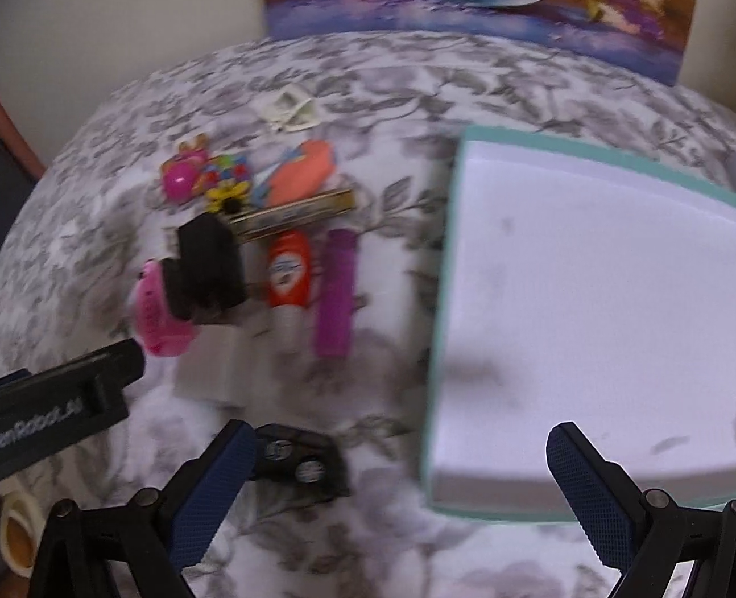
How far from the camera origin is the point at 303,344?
0.195 metres

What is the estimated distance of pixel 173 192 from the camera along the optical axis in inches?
9.87

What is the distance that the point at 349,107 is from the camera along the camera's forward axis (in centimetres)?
29.0

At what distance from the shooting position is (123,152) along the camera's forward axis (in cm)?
36.4

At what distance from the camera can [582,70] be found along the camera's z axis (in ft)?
0.950

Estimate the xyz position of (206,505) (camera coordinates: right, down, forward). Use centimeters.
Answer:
(-4.3, 5.2, 7.2)

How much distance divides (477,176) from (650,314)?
0.149m

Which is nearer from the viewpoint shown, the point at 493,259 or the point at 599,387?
the point at 599,387

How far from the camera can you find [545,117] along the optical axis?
252mm

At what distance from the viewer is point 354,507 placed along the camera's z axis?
152mm

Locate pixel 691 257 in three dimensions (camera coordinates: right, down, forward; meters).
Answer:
(0.234, -0.036, 0.171)

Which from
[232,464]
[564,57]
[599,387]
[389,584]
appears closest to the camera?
[232,464]

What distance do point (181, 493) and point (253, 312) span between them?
0.151 meters

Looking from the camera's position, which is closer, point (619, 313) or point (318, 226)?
point (619, 313)

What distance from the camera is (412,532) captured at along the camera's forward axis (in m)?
0.141

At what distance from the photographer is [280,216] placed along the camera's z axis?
202mm

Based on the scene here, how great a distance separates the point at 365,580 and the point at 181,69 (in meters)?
0.741

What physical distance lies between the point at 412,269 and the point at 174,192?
0.208m

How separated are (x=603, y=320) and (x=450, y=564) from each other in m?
0.157

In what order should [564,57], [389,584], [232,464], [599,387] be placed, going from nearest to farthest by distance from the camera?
[232,464], [389,584], [599,387], [564,57]

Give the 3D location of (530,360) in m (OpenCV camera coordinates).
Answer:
(0.085, 0.032, 0.167)

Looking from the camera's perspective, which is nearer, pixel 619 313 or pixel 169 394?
pixel 619 313

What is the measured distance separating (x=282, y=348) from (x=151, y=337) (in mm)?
85
